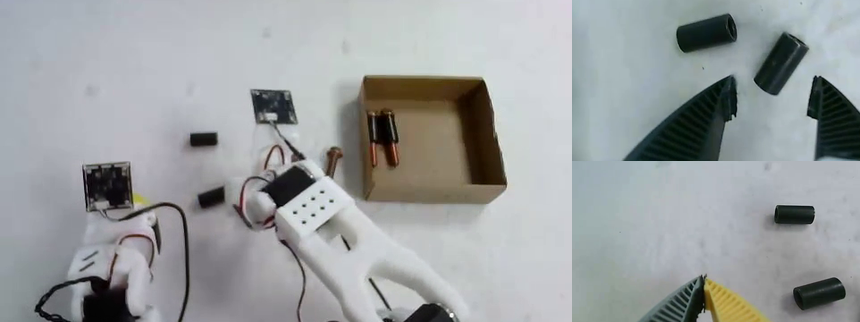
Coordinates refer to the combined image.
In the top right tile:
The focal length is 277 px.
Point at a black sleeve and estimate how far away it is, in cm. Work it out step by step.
Pixel: (780, 64)
Endpoints: (763, 90), (797, 38)
Span in pixels = sqrt((797 - 763)**2 + (90 - 38)**2) = 62 px
Actual span ~ 3.8 cm
Distance from the camera = focal length * actual span / span in pixels = 277 * 3.8 / 62 = 17.0 cm
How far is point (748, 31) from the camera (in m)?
0.185
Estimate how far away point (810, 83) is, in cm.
17.8
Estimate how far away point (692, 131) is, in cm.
9.8
